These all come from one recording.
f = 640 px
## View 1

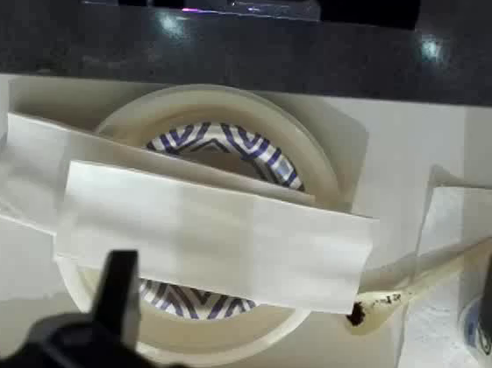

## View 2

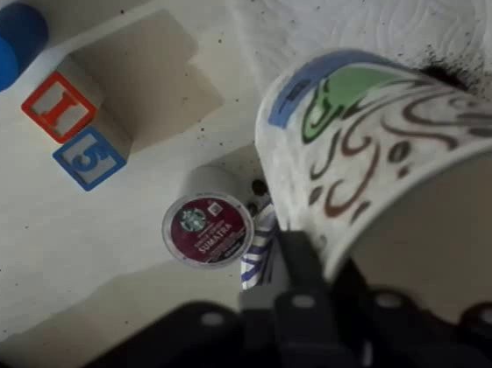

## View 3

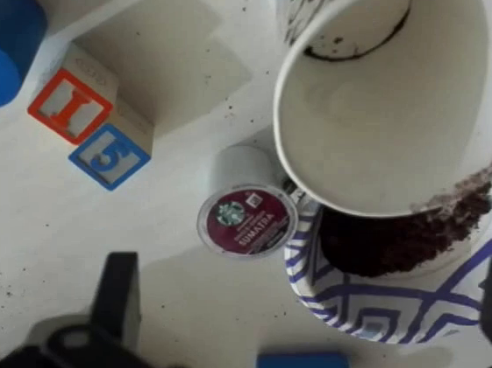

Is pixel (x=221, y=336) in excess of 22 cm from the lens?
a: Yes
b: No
a
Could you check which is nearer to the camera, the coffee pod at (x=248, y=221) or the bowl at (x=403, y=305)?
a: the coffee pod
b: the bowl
a
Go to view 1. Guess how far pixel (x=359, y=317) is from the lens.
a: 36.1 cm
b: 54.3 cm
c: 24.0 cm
b
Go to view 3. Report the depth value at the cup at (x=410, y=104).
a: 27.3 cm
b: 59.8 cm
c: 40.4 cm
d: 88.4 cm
a
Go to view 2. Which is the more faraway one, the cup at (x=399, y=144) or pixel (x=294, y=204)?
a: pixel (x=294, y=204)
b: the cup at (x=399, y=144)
a
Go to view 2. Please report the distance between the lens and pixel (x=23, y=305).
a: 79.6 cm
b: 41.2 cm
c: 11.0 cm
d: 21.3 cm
b
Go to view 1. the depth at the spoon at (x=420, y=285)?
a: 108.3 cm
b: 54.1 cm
b
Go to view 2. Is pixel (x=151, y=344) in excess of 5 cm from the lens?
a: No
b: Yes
b
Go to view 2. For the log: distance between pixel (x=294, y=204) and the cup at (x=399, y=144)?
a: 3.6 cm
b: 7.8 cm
a
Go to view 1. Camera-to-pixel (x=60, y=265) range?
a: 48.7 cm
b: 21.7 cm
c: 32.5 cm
a
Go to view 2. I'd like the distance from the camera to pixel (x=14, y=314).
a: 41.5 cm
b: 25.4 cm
a
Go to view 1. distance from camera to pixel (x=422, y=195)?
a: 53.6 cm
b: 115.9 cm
a
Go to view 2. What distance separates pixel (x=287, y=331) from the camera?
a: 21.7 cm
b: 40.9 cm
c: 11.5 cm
c
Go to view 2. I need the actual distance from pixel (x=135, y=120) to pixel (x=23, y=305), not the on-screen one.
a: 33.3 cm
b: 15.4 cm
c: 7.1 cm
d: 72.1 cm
b
